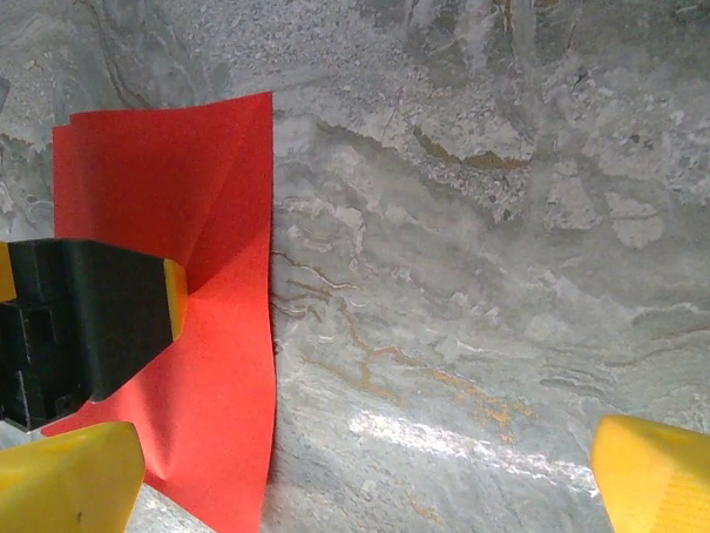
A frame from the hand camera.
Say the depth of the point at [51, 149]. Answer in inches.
11.4

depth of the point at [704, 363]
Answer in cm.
11.6

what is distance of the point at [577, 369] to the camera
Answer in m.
0.132

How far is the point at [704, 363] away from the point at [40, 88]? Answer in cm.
36.4

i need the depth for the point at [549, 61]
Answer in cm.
13.0

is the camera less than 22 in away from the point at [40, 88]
Yes.

